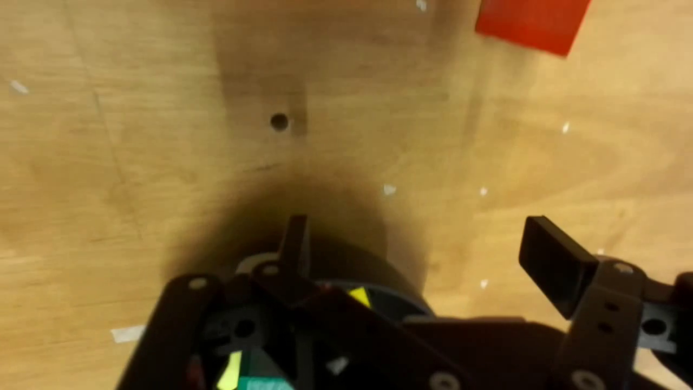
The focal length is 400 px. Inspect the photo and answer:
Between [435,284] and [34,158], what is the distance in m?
0.249

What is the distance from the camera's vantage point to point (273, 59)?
0.182 m

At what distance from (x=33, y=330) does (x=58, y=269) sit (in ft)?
0.175

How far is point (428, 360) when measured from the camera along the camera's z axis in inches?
2.85

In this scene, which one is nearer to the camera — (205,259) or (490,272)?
(205,259)

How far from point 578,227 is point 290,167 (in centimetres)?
21.4

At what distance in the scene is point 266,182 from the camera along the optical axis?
0.713 feet

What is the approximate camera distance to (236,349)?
114 mm

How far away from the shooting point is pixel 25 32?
0.158 m

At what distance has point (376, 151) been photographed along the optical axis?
220 millimetres

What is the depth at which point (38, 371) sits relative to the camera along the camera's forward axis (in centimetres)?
26.1

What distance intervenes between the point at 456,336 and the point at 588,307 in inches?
1.23

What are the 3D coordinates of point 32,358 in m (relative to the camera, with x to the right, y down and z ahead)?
(-0.201, 0.103, 0.253)

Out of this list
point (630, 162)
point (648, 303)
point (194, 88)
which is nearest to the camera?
point (648, 303)

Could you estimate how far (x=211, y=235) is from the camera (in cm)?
22.9

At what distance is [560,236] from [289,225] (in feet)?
0.312

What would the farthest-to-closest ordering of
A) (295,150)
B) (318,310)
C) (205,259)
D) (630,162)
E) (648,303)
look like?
(630,162), (205,259), (295,150), (648,303), (318,310)

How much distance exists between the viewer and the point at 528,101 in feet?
0.725

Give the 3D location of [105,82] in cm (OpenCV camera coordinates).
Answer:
(-10.6, -5.0, 17.4)

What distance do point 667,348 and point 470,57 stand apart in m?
0.146

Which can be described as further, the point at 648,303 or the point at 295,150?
the point at 295,150

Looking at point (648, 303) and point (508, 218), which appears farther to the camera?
point (508, 218)

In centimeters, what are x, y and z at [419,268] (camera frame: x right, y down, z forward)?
(5.0, 5.0, 27.9)
